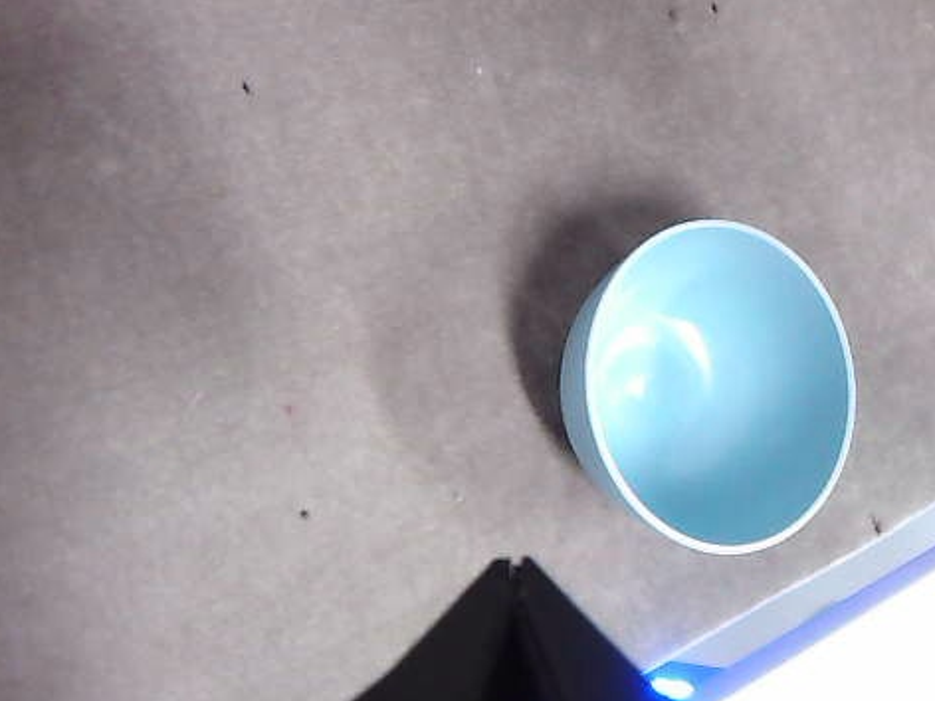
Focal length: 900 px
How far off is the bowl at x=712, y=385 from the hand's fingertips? 26.9 cm
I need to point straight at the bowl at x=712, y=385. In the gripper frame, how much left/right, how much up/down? right 8.3 cm, down 5.2 cm
